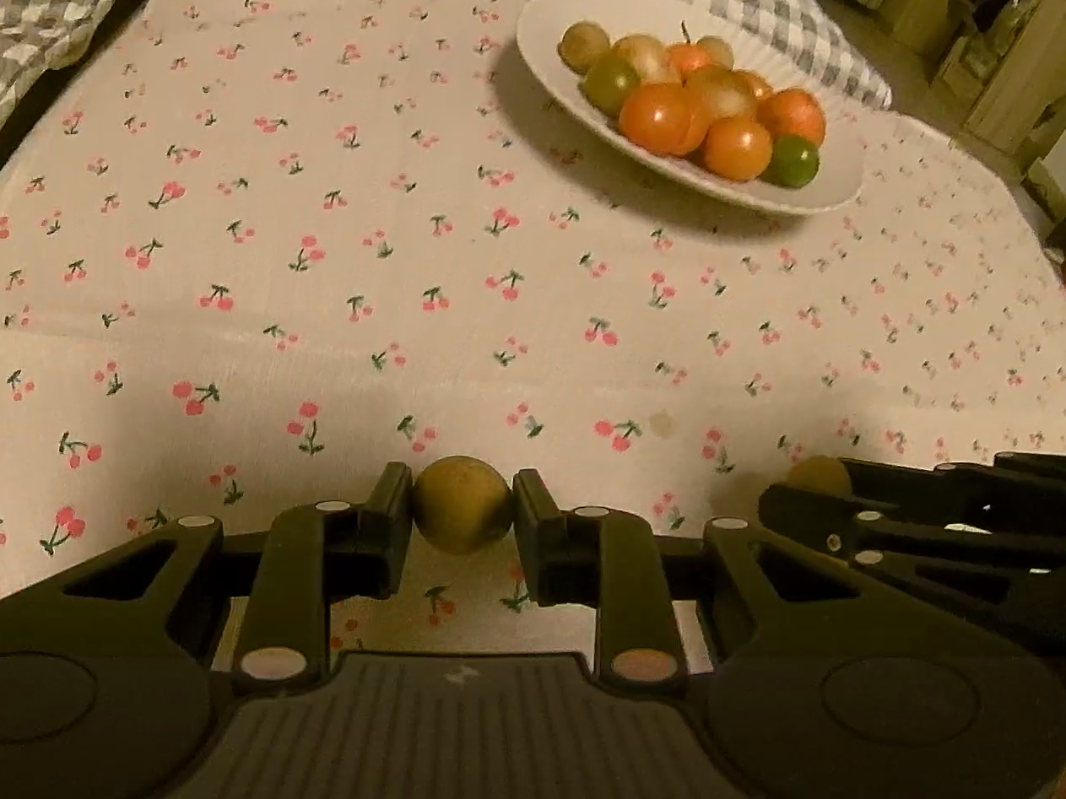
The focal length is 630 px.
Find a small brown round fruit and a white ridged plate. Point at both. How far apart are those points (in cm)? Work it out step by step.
Small brown round fruit: pixel (458, 499), depth ≈ 13.8 cm
White ridged plate: pixel (622, 8), depth ≈ 35.1 cm
Offset in the image plane ≈ 26.6 cm
Depth offset = 35.1 - 13.8 = 21.3 cm
Straight-line distance = √(offset in the image plane² + depth offset²) = √(26.6² + 21.3²) = 34.1 cm
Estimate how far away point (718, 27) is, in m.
0.361
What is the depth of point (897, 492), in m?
0.160
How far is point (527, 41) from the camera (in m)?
0.293
